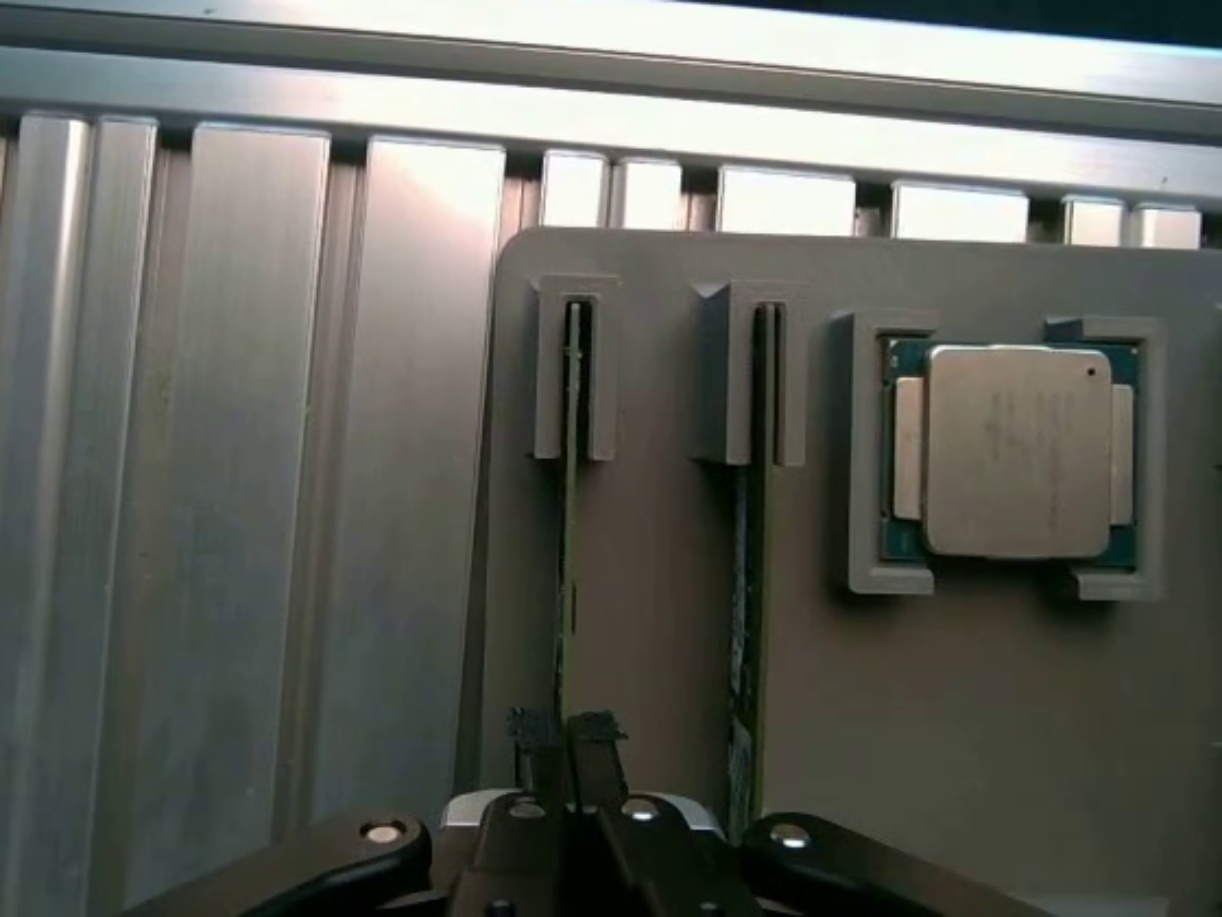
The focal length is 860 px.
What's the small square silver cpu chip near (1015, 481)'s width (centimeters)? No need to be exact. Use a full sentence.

A grasp on the small square silver cpu chip near (1015, 481) requires a jaw opening of about 4 centimeters.

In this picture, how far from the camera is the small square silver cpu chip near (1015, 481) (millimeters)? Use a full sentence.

The small square silver cpu chip near (1015, 481) lies at roughly 171 millimeters from the camera.

